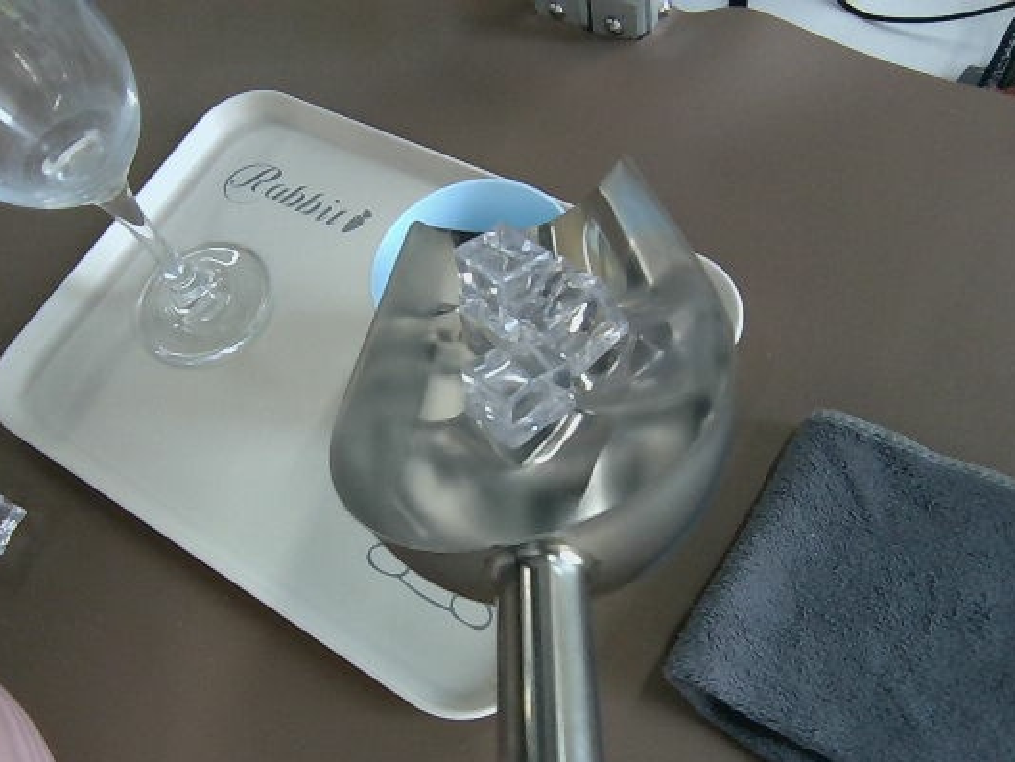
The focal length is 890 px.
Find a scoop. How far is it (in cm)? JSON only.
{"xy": [553, 523], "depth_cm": 13.3}
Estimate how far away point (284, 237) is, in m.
0.443
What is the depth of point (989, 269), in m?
0.364
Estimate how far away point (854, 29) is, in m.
0.521
